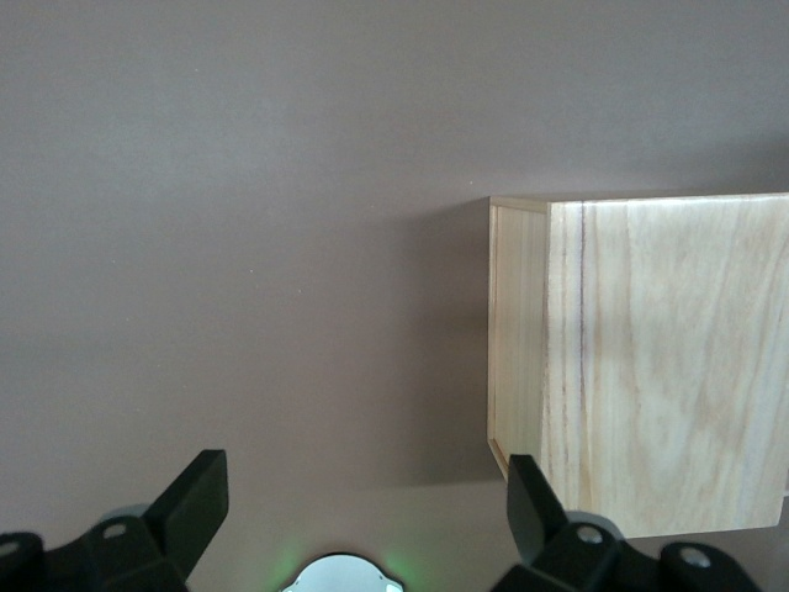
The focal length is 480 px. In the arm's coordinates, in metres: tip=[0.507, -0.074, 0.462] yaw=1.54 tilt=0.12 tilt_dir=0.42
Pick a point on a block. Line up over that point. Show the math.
Block: at (639, 311)
Spot straight below the gripper: (371, 279)
Offset right in the image ≈ 0.240 m
Offset up in the image ≈ -0.003 m
Image right, in the arm's axes = (cos(yaw), sin(yaw)) = (cos(1.54), sin(1.54)) = (0.031, 1.000)
Image up, in the arm's axes = (-sin(yaw), cos(yaw)) = (-1.000, 0.031)
Move = offset right × image right + offset up × image up = 0.240 × (0.031, 1.000) + (-0.003) × (-1.000, 0.031) = (0.010, 0.240) m
New position = tip + move = (0.507, -0.074) + (0.010, 0.240) = (0.517, 0.166) m
Length of the move = √(0.010² + 0.240²) = 0.240 m
Lined up already (within 0.02 m)? 0.240 ≥ 0.02, so no
